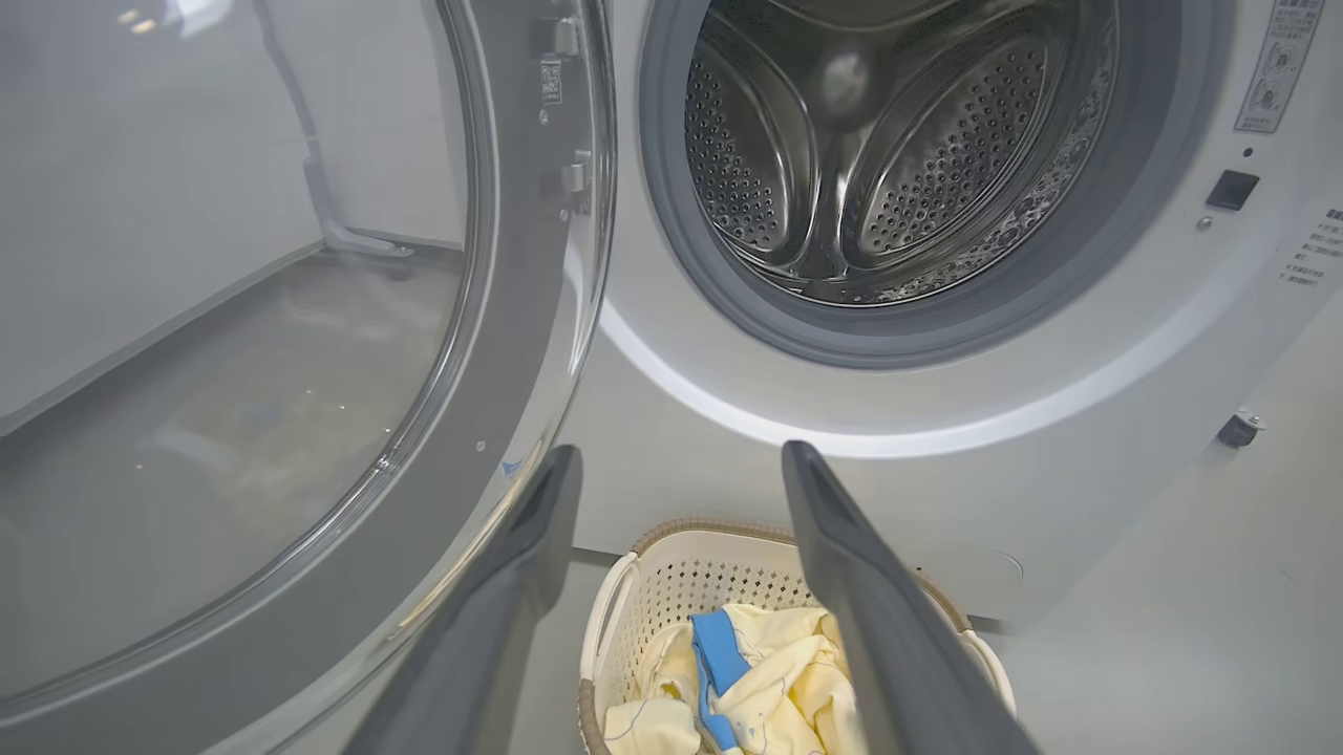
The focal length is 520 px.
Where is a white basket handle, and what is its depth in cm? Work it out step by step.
Pixel: (609, 604)
Opposite edges: (580, 677), (629, 552)
Span in pixels = √((629 - 580)² + (677 - 552)²) = 134 px
Actual span ≈ 9.3 cm
Distance = focal length × actual span / span in pixels = 520 × 9.3 / 134 = 36.1 cm
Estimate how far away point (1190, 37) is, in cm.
24.1
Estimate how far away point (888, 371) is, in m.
0.384
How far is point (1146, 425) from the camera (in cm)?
35.7
